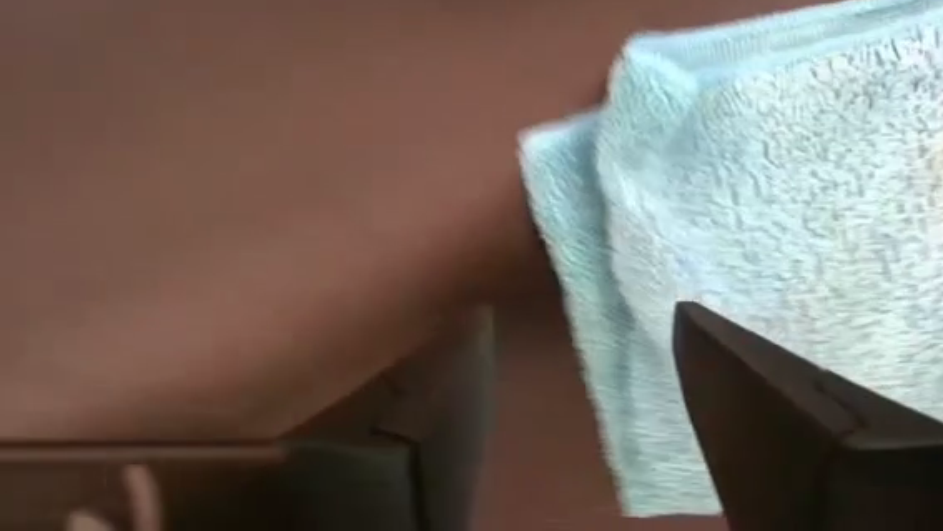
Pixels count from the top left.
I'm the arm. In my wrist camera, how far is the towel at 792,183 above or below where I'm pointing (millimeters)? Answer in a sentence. I'd say 11 mm up.
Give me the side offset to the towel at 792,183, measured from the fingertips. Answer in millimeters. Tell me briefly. Looks like 76 mm right.
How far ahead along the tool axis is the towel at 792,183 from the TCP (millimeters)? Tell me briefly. Close to 79 mm.
